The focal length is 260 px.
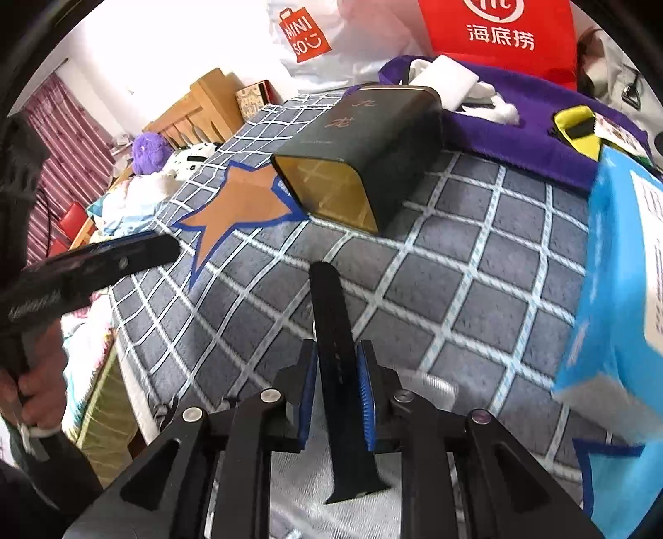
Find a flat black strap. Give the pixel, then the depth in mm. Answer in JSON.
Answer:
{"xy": [332, 315], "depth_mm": 129}

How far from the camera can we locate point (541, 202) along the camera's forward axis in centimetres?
13.5

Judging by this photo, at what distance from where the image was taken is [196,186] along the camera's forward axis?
30.9 cm

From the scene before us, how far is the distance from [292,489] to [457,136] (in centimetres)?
27.2

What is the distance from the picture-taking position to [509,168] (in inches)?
6.22

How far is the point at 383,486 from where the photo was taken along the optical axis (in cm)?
8.9

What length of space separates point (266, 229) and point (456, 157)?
17.5 cm

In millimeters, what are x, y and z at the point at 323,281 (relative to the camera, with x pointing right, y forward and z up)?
(-8, 150, 0)

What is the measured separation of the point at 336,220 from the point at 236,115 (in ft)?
2.755

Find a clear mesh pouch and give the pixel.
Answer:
(427,384)

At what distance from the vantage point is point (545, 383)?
8.8cm

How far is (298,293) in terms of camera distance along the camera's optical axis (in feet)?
0.534

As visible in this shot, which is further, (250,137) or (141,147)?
(141,147)

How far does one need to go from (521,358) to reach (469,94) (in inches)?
10.98

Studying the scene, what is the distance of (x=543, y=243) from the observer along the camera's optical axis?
0.123 meters

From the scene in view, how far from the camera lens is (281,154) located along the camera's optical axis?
5.89 inches

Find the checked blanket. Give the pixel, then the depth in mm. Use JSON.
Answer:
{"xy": [477, 257], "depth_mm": 135}

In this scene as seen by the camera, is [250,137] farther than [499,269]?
Yes

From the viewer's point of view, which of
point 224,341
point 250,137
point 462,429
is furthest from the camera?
point 250,137

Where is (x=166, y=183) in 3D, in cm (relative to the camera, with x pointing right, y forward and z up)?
(-67.7, 79.1, 39.4)
